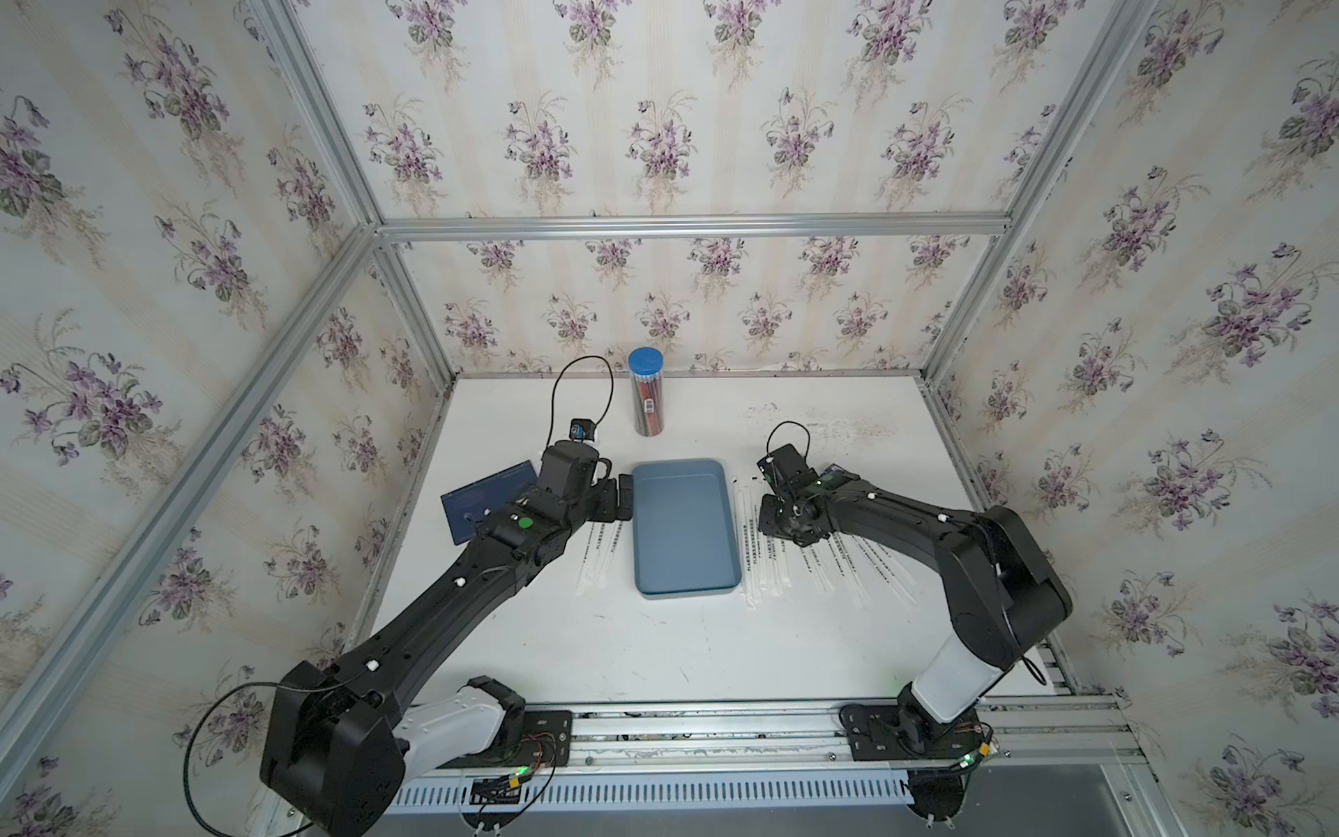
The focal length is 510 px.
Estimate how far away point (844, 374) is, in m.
1.266
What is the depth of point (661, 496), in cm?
101.3
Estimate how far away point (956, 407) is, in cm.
119.8
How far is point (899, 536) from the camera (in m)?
0.565
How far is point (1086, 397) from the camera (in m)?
0.857
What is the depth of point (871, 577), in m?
0.914
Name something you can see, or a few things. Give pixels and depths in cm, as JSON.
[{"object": "pencil tube with blue lid", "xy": [646, 364], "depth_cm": 97.8}]
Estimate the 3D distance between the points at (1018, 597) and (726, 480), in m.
0.578
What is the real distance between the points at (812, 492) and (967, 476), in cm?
61.0
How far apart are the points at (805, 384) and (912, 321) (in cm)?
27.8
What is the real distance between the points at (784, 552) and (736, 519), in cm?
10.6
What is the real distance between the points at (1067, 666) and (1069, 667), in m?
0.004
